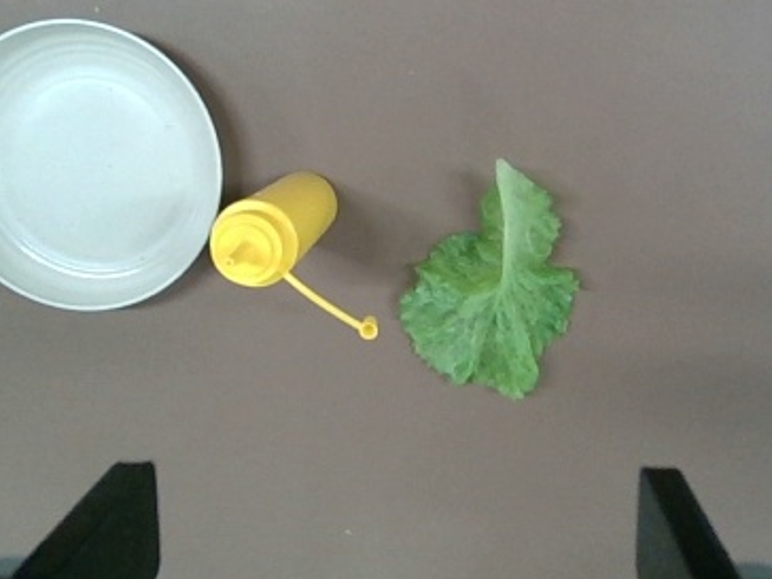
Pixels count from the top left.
After rotating the image a quarter turn to the left, would the yellow squeeze bottle at 268,232 sit above or below the green lettuce leaf at 488,302?
[A] above
[B] below
B
Would the yellow squeeze bottle at 268,232 have to shift right in the image to move horizontally toward the green lettuce leaf at 488,302?
[A] no
[B] yes
B
